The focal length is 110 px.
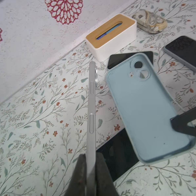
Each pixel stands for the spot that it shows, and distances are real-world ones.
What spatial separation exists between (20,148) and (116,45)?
19.21 inches

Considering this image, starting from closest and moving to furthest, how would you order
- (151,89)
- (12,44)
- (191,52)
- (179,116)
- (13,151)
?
(179,116) → (151,89) → (191,52) → (13,151) → (12,44)

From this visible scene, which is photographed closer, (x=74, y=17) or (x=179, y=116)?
(x=179, y=116)

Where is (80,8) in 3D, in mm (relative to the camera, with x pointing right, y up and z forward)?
(-82, 391, 505)

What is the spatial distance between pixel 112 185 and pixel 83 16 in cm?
63.5

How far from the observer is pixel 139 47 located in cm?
41.8

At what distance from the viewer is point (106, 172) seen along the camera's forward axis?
71 mm

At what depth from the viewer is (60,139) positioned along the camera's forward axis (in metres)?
0.335

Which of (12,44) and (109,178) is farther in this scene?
(12,44)

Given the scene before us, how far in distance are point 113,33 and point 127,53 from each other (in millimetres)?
90

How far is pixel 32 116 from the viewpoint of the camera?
42.1cm

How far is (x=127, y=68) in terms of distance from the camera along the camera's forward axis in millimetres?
201

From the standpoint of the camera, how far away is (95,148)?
0.084 m

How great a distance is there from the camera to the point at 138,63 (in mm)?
204

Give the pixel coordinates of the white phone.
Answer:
(92, 101)

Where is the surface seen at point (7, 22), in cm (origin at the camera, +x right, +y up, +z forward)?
(-33.4, 26.4, 38.6)

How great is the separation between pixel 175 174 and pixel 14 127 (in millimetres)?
526

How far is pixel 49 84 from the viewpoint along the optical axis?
475 mm
